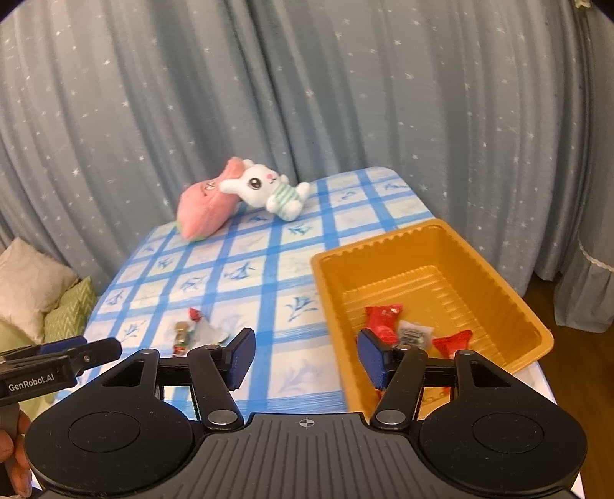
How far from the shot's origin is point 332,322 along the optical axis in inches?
12.17

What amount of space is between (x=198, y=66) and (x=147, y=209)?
1.691 ft

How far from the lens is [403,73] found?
0.654m

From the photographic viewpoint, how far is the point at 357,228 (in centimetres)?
55.5

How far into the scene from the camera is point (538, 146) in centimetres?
69.7

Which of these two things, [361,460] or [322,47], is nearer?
[361,460]

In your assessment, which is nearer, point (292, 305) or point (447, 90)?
point (292, 305)

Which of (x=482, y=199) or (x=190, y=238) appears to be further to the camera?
(x=482, y=199)

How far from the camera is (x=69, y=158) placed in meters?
0.721

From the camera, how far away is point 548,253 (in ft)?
3.317

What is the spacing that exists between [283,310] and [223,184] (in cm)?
33.1

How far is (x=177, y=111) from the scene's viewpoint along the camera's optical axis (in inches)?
28.15

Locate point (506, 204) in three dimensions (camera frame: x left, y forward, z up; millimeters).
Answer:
(-788, 910, 241)

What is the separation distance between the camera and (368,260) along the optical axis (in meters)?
0.414

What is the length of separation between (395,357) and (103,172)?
3.543 feet

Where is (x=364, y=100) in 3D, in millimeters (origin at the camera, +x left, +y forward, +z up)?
(-174, 731, 485)

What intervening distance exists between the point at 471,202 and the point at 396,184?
1.744ft
